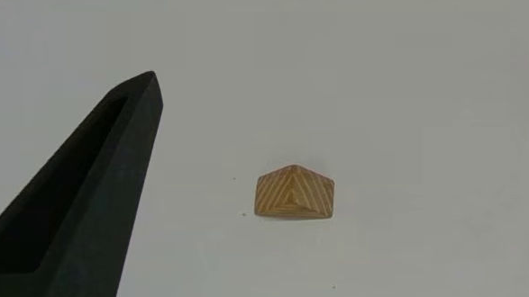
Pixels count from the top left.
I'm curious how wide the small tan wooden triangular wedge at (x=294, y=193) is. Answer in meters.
0.033m
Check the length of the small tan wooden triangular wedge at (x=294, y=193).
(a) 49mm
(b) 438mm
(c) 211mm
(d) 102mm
a
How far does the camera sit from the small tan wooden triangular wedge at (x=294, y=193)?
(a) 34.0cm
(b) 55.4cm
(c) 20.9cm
a
